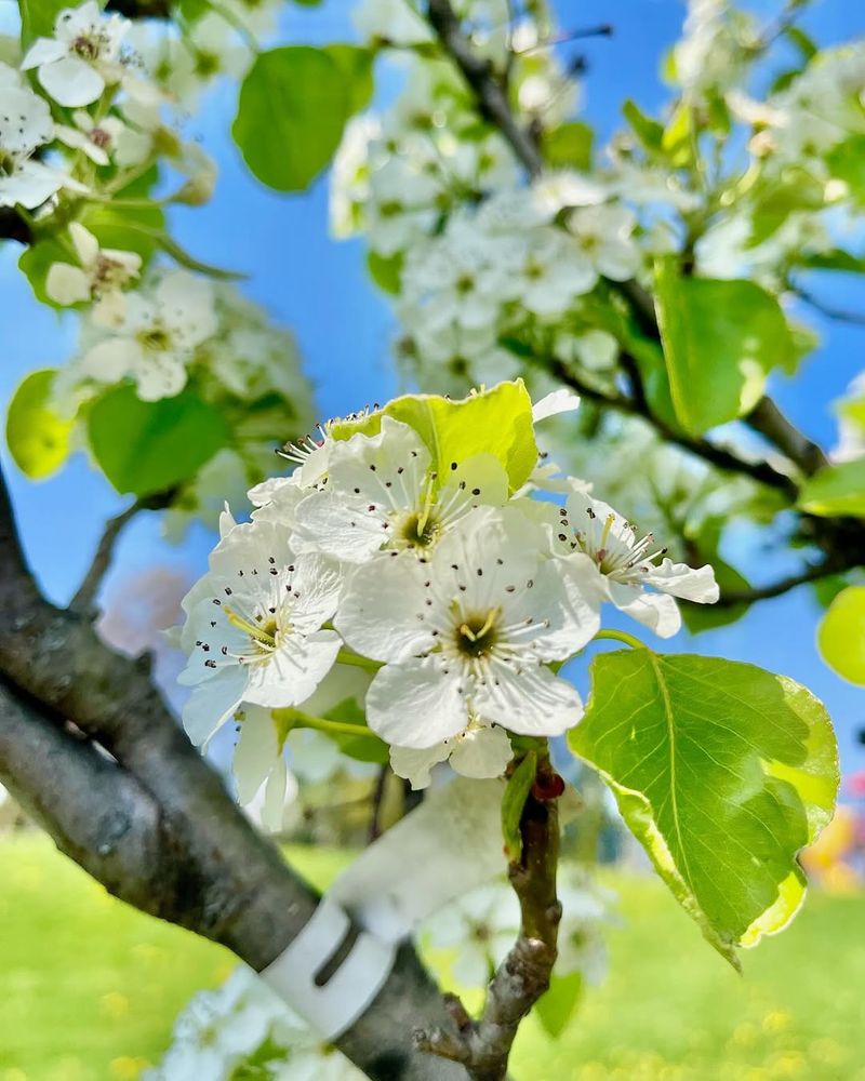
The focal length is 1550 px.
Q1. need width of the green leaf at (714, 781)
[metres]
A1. 0.031 m

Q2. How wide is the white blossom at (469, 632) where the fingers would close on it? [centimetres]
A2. 2.4 cm

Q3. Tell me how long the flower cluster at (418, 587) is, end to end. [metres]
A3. 0.053 m

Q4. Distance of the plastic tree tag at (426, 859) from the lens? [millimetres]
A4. 188 mm

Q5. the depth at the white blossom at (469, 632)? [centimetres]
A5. 15.2 cm

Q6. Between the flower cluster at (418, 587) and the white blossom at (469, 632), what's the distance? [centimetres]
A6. 0.7 cm

